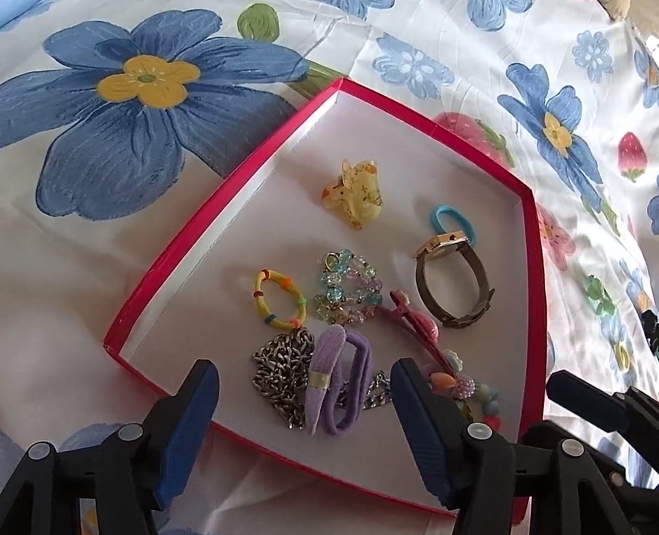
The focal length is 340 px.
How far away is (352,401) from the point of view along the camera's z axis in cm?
16.2

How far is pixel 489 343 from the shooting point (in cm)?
21.5

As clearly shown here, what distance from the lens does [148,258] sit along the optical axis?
0.161m

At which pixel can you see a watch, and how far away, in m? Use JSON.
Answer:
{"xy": [451, 282], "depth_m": 0.232}

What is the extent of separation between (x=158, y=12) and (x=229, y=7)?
8.4 centimetres

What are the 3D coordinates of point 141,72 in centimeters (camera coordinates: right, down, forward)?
(-15.4, -16.8, 22.7)

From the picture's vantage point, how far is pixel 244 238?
19.4 centimetres

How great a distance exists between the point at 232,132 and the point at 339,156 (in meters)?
0.085

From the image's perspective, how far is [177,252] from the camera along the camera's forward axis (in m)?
0.156

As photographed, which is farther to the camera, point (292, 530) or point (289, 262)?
point (289, 262)

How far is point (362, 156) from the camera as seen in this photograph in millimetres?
273

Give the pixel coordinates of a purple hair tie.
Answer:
(336, 382)

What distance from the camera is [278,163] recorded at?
0.233 m

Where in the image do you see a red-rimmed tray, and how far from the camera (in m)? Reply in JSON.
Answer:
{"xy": [211, 210], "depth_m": 0.175}

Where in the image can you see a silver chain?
(280, 374)

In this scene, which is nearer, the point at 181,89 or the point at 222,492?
the point at 222,492

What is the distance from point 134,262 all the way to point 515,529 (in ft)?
0.911

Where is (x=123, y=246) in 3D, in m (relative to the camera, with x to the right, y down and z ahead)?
(-0.107, -0.012, 0.159)

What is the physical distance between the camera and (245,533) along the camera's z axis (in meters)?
0.111

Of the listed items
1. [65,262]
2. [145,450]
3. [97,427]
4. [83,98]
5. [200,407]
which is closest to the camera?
[145,450]

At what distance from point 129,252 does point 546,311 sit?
269 mm
